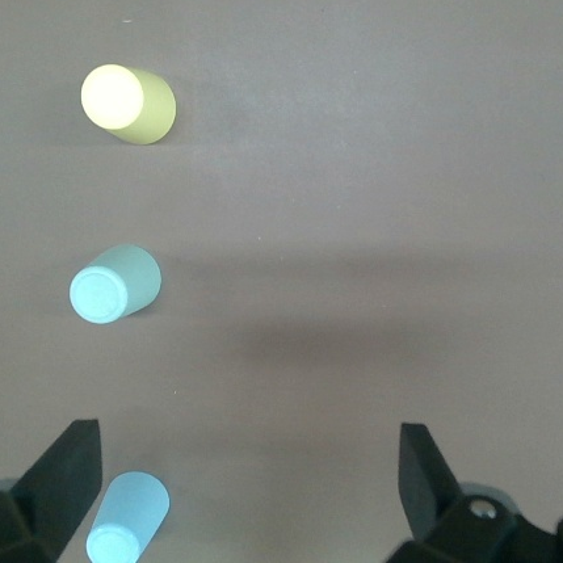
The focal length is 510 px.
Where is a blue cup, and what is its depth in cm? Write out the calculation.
Location: (127, 519)
Opposite edges: (100, 508), (154, 535)
Size in pixels = √((154 − 100)² + (535 − 508)²) = 60 px
Actual size ≈ 6.7 cm
Distance = focal length × actual size ÷ size in pixels = 510 × 6.7 ÷ 60 = 57.0 cm
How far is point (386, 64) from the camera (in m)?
0.519
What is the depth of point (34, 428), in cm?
59.4
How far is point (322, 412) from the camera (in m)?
0.580
